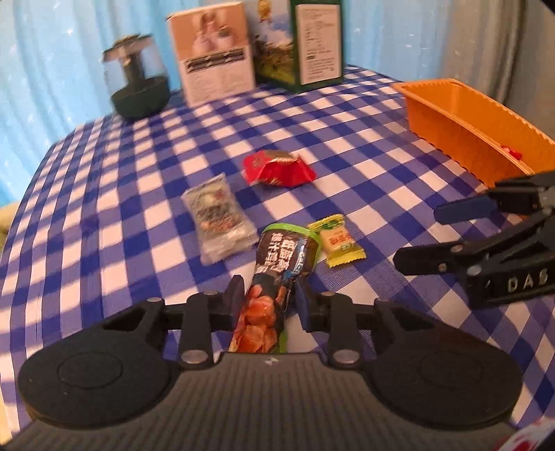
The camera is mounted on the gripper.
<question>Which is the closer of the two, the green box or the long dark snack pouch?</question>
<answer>the long dark snack pouch</answer>
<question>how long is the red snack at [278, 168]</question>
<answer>about 0.068 m</answer>
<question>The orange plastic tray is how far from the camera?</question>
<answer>about 0.217 m</answer>
